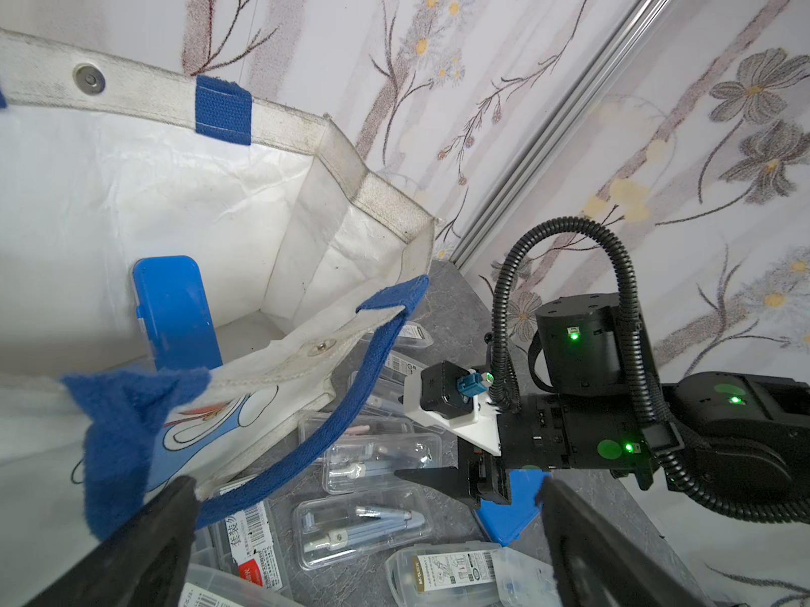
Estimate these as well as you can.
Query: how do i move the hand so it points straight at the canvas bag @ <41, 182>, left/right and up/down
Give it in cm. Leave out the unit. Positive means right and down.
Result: (-18.4, -5.7)
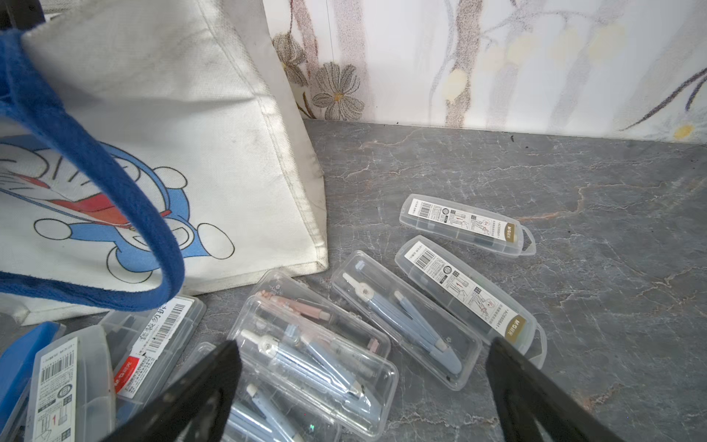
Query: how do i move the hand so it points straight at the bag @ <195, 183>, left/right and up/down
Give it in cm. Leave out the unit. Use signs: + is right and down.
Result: (-12.9, -2.2)
